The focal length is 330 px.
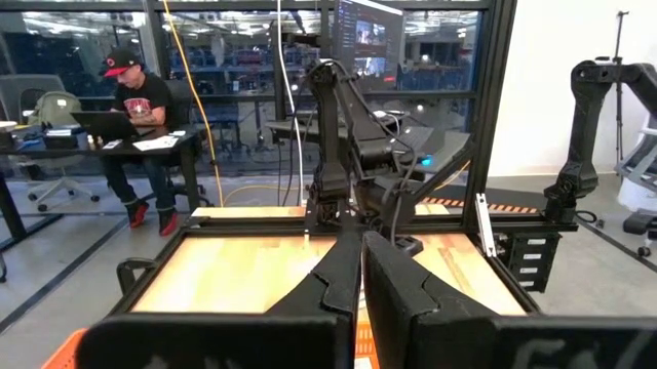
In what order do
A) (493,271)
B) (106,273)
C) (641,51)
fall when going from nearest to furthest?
(493,271)
(106,273)
(641,51)

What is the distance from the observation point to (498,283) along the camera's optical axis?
638mm

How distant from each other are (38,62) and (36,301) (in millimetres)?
2852

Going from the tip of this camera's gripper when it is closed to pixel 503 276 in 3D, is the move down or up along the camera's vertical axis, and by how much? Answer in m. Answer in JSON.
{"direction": "down", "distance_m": 0.155}

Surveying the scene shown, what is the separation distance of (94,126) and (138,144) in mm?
285

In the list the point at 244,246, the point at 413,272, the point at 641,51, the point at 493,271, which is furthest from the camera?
the point at 641,51

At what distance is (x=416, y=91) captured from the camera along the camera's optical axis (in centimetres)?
360.8

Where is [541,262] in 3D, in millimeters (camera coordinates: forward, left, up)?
(786, -502, -180)

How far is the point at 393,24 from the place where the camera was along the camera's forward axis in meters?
1.507

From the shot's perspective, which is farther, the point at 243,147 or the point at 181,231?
the point at 243,147

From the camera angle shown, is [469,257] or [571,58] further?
[571,58]

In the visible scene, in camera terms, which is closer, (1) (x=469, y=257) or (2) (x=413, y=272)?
(2) (x=413, y=272)

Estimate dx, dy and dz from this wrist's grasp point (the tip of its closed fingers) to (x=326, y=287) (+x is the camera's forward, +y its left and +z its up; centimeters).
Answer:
(-4.3, 1.1, -0.1)

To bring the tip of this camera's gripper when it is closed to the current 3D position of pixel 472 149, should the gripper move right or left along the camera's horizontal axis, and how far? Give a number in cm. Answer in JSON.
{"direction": "right", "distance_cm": 29.6}

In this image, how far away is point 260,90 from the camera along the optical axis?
353.1cm

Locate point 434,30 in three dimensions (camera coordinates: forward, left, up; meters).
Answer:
(3.496, -1.094, 1.670)

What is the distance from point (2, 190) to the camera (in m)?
2.275

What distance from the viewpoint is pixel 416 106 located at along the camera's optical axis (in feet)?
11.988

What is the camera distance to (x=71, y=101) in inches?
110.56

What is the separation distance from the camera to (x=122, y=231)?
100.68 inches

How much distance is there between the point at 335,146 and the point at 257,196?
2425 mm

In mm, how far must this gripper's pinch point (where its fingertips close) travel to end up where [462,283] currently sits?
607

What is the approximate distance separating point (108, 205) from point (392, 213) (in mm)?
3194

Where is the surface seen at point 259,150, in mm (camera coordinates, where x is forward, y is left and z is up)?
(3724, 807, 422)

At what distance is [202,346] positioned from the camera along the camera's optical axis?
0.115ft

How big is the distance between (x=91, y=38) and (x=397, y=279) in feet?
14.382

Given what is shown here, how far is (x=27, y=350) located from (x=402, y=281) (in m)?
2.189
